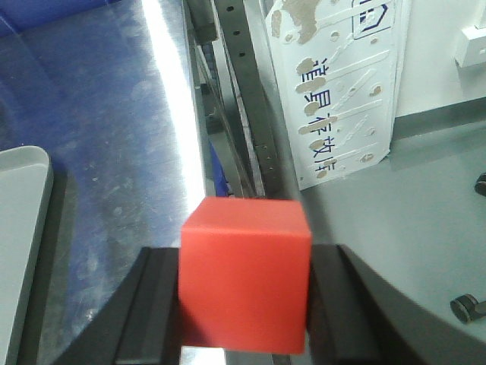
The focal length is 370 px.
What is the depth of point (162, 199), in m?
0.302
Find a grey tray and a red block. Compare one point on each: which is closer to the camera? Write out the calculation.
Grey tray: pixel (26, 172), depth ≈ 34.9 cm
Red block: pixel (245, 249), depth ≈ 9.1 cm
Depths: 9.1 < 34.9
Answer: red block
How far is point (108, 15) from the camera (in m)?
0.487
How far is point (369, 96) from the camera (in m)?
0.979
